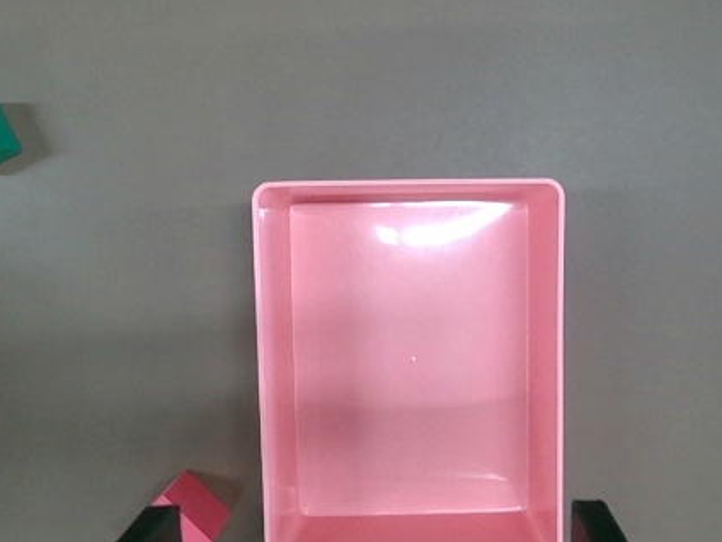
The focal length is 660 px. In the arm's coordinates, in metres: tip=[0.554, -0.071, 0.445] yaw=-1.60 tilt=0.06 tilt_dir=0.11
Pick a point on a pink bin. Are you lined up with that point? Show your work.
Pink bin: pixel (407, 295)
Spot straight below the gripper: (409, 309)
Gap right in the picture ≈ -0.001 m
Gap up in the picture ≈ 0.012 m
Picture right, in the arm's axes = (cos(yaw), sin(yaw)) = (cos(-1.60), sin(-1.60)) = (-0.029, -1.000)
Picture up, in the arm's axes = (-sin(yaw), cos(yaw)) = (1.000, -0.029)
Move = gap right × picture right + gap up × picture up = -0.001 × (-0.029, -1.000) + 0.012 × (1.000, -0.029) = (0.012, 0.001) m
New position = tip + move = (0.554, -0.071) + (0.012, 0.001) = (0.566, -0.070) m
Length of the move = √(0.012² + 0.001²) = 0.012 m
Lined up (within 0.02 m)? 0.012 < 0.02, so yes
